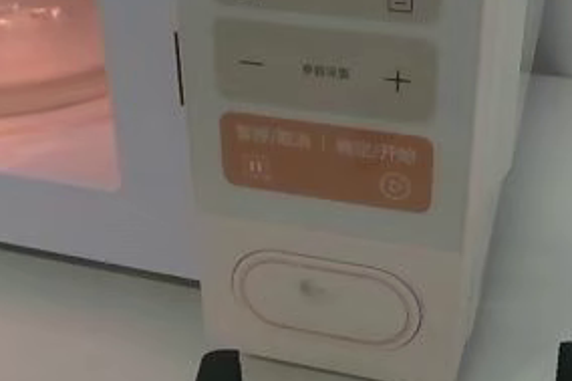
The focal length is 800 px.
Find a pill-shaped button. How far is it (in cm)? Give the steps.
Position in the image: (323, 301)
Endpoints: (232, 283), (418, 314)
Size in the image = sqrt((418 - 232)**2 + (314 - 283)**2) = 189 px
True size ~ 5.7 cm
Distance = focal length * true size / size in the image = 800 * 5.7 / 189 = 24.1 cm
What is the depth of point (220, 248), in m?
0.236
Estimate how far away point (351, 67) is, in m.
0.198
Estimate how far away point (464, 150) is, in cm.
20.0
